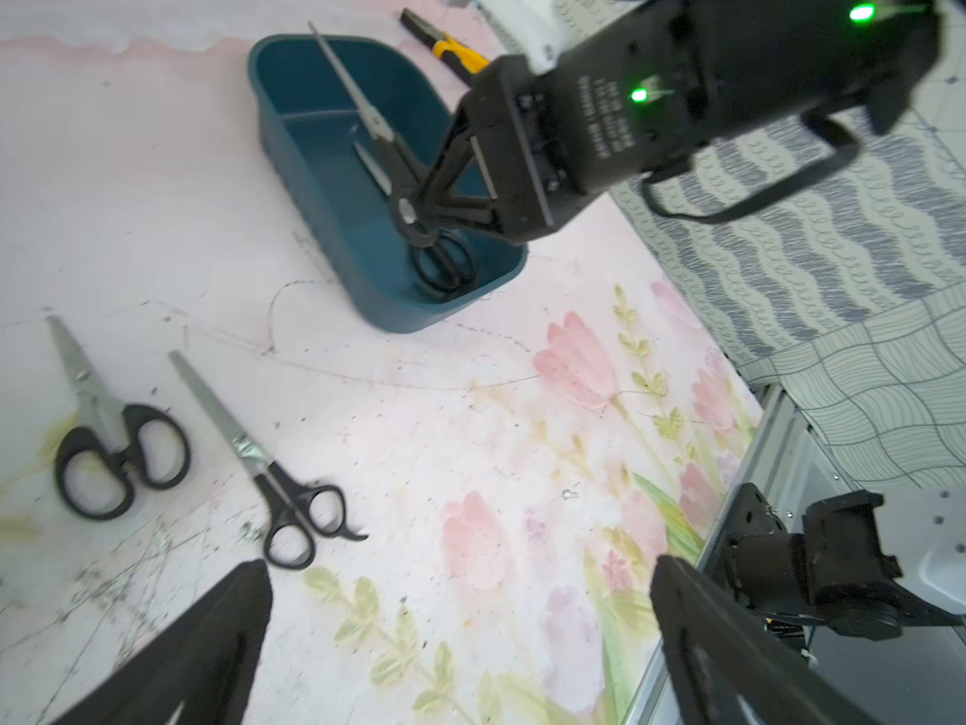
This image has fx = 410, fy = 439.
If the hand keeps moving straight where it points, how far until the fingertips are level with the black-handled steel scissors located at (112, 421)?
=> 0.129 metres
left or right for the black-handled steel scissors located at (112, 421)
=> Left
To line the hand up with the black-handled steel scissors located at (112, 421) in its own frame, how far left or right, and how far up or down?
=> Left by 0.200 metres and down by 0.050 metres
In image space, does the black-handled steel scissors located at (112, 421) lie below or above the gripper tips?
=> Above
